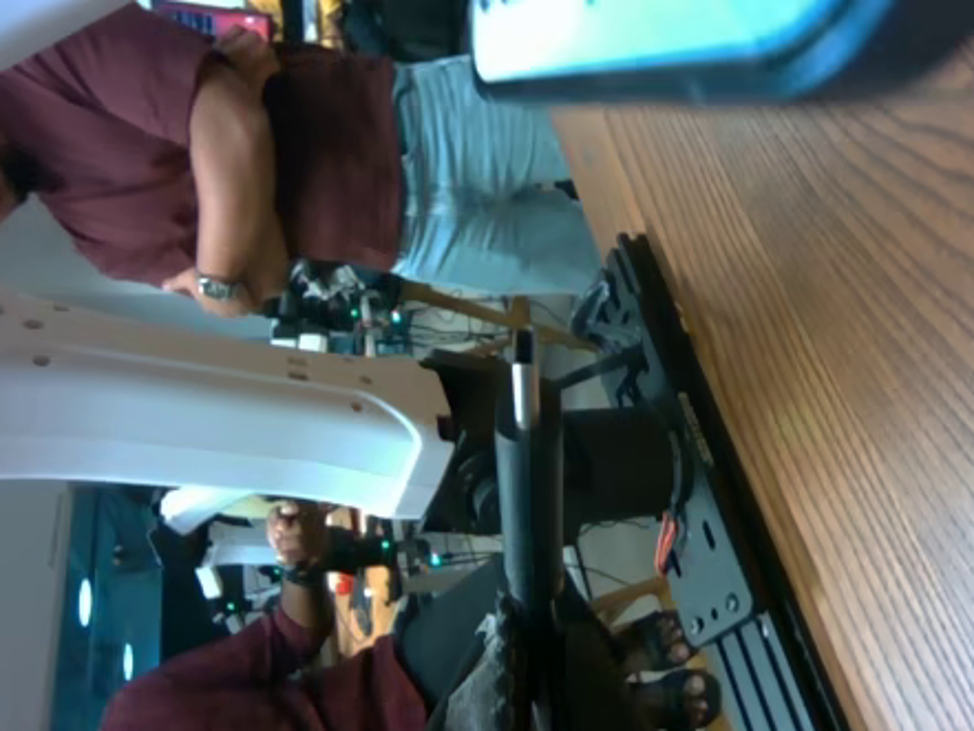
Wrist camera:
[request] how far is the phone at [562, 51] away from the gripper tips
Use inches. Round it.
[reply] 3 in
